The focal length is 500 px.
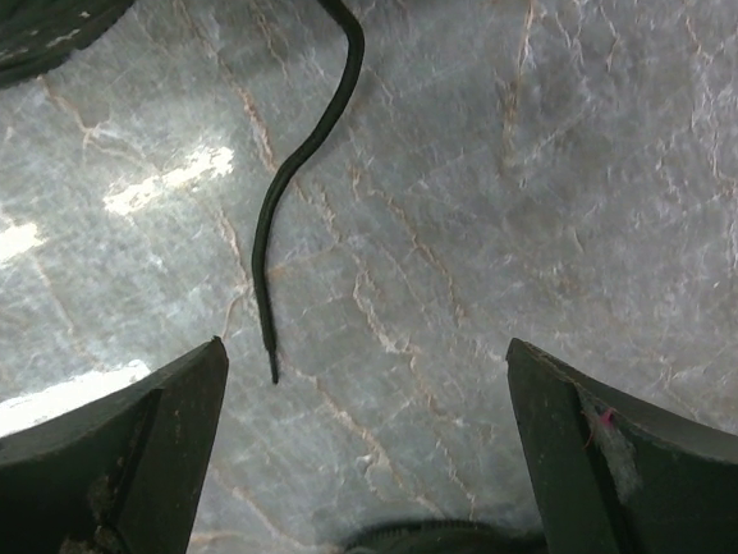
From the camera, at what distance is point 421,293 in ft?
0.619

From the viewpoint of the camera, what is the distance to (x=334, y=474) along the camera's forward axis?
9.27 inches

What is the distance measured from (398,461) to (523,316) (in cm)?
9.3

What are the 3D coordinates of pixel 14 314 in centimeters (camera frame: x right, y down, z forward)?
(-13.3, 1.4, 18.6)

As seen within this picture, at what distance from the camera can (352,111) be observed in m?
0.156

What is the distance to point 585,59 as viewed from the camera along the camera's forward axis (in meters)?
0.151

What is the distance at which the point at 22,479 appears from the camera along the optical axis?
0.206 feet

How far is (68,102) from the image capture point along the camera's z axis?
0.497 feet

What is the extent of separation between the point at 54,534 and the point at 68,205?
0.128m

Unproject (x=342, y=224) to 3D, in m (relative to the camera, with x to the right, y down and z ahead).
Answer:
(-0.009, -0.018, 0.174)

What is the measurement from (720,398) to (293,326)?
19.3cm

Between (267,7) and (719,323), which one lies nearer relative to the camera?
(267,7)

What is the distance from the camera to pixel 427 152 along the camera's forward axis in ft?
0.535

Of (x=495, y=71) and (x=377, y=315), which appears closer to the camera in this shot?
(x=495, y=71)

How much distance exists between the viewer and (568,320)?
0.646 feet

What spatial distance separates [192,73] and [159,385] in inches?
3.69

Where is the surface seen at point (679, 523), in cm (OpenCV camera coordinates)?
(4.2, 3.4, 6.6)

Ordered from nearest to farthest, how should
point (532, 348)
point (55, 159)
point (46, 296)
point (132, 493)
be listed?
point (132, 493), point (532, 348), point (55, 159), point (46, 296)

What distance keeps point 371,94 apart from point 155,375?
0.331 ft

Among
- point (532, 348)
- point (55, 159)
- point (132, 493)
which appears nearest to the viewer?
point (132, 493)

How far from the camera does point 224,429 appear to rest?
21.9 centimetres

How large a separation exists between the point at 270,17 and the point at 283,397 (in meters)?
0.142

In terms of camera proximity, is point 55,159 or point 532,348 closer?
point 532,348
